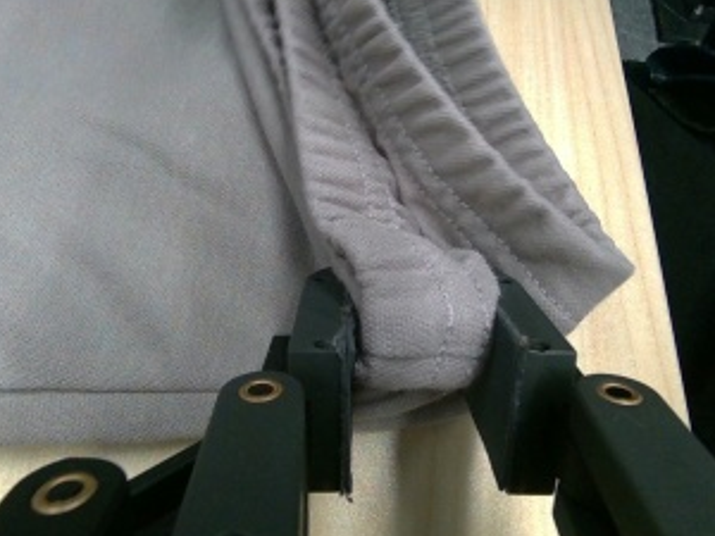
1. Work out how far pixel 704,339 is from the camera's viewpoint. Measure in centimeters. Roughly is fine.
21 cm
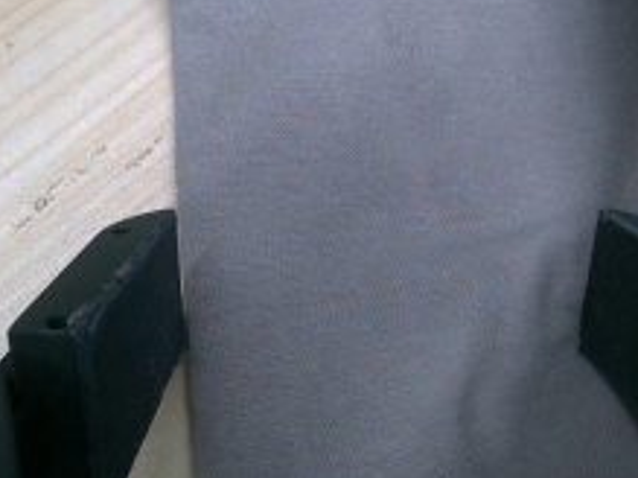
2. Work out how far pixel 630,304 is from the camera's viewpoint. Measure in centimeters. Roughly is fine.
8 cm
